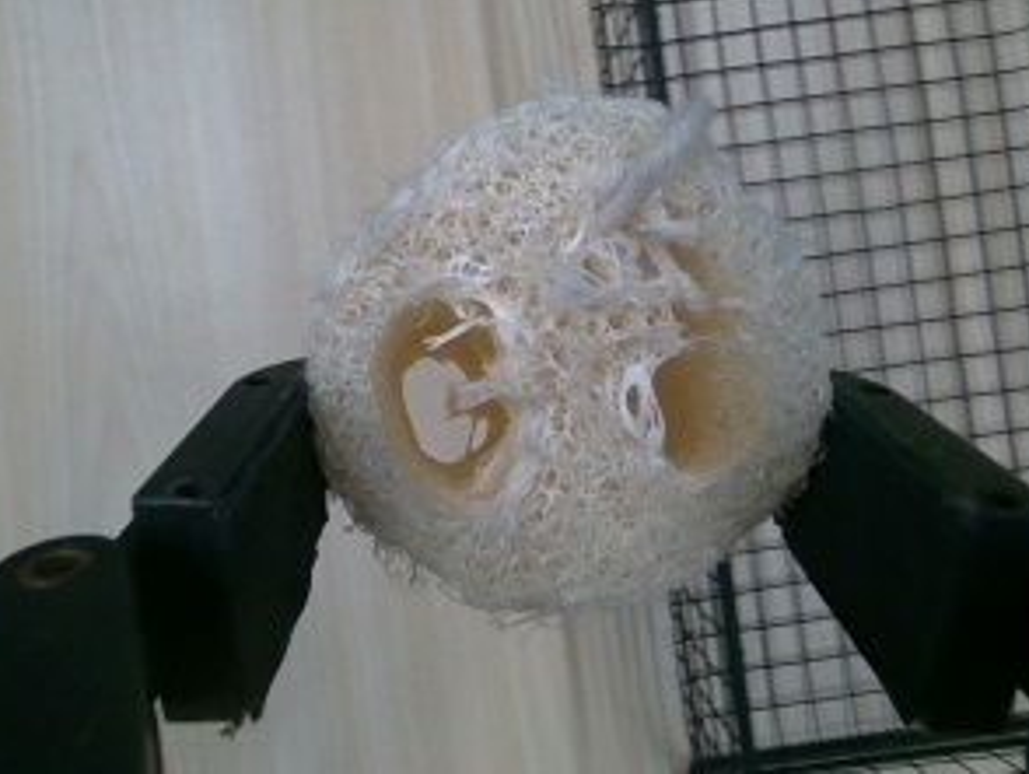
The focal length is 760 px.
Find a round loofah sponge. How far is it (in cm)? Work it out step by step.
Position in the image: (568, 372)
Edges: (352, 509), (778, 220)
Size in pixels = √((778 - 352)² + (509 - 220)²) = 515 px
Physical size ≈ 5.8 cm
Depth = focal length · physical size / size in pixels = 760 · 5.8 / 515 = 8.6 cm
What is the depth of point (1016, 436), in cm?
25.0
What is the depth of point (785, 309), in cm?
8.4
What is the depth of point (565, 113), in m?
0.08
